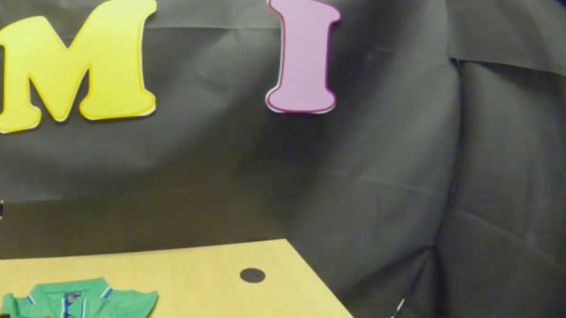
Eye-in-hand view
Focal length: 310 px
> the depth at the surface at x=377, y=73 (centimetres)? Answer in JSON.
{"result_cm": 65.7}
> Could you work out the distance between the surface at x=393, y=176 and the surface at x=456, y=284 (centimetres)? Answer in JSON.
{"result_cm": 34.7}
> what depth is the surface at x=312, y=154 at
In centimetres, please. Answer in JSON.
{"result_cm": 66.2}
